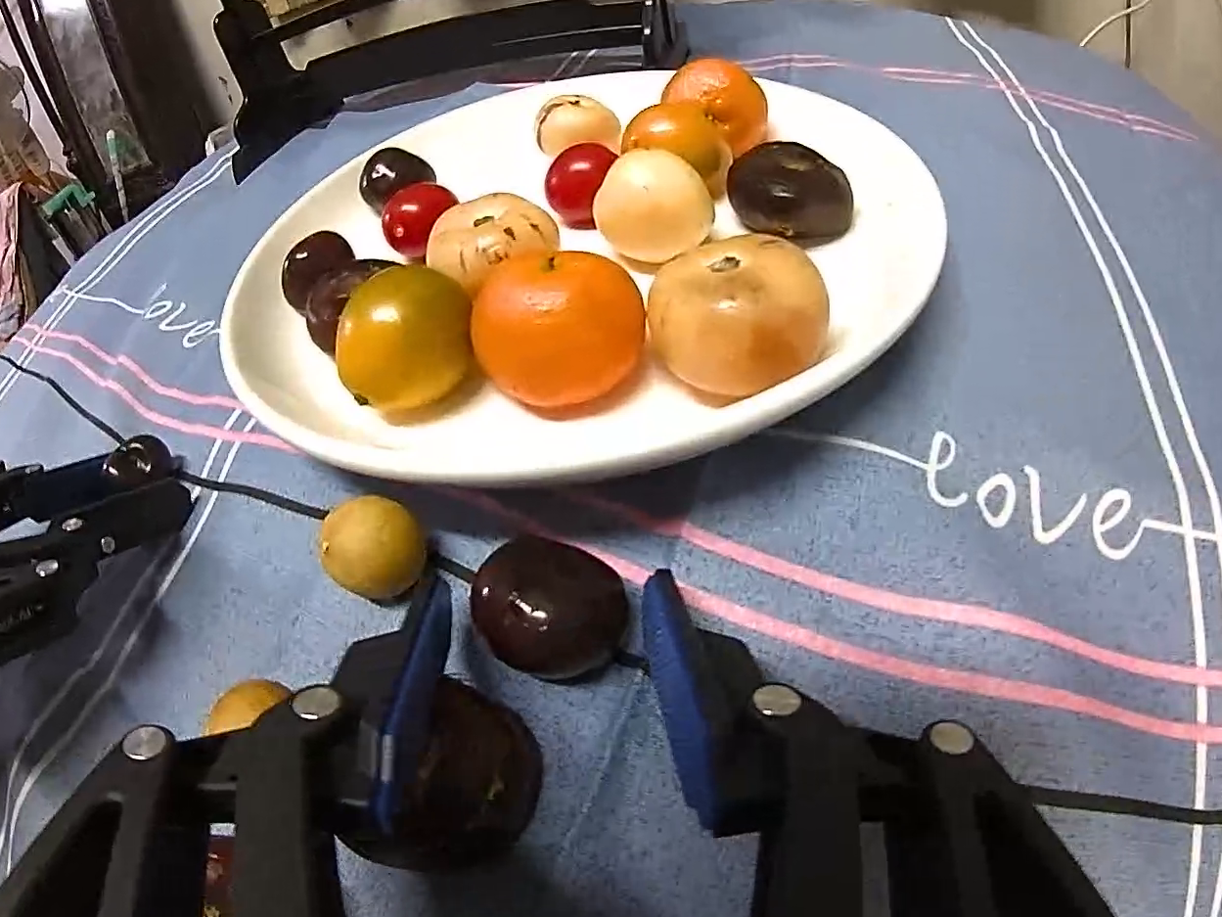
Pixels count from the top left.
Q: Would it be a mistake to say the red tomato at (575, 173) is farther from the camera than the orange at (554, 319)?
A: No.
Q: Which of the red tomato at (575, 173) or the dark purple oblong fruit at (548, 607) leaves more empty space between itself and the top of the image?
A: The dark purple oblong fruit.
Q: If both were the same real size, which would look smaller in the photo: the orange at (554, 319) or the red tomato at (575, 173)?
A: The red tomato.
